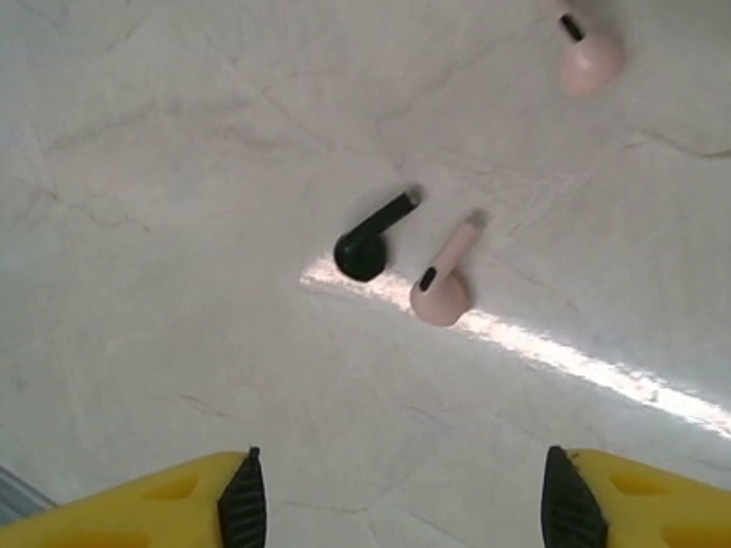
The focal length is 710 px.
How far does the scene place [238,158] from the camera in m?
0.238

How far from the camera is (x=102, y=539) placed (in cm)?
7.3

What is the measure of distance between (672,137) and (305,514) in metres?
0.183

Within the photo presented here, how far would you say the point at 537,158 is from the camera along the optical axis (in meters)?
0.189

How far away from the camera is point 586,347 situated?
19.7 centimetres

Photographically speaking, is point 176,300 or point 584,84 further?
point 176,300

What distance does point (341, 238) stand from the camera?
218 mm

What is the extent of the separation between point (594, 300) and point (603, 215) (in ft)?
0.078

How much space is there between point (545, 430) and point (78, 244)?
194 millimetres

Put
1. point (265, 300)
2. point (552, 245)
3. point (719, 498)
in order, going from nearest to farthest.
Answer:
point (719, 498), point (552, 245), point (265, 300)

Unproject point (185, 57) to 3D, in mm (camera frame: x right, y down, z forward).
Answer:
(-61, -73, 237)

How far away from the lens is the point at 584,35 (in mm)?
162

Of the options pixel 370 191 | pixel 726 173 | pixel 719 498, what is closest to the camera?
pixel 719 498

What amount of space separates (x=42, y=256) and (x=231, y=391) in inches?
4.13

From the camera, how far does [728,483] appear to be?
0.617ft

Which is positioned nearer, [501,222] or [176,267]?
[501,222]

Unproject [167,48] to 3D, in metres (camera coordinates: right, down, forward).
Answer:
(-0.068, -0.077, 0.240)

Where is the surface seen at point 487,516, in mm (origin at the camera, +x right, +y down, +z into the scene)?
(38, 76, 228)

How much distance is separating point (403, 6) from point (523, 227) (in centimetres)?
7.1

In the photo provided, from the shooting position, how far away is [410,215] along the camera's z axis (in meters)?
0.213

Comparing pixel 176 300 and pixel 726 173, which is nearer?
pixel 726 173

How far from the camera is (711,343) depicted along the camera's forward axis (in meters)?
0.180

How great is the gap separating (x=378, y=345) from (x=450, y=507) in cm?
5.7
